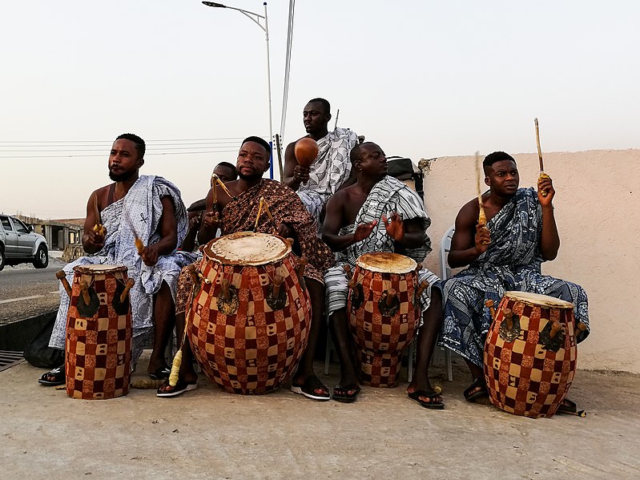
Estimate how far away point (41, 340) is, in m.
3.568
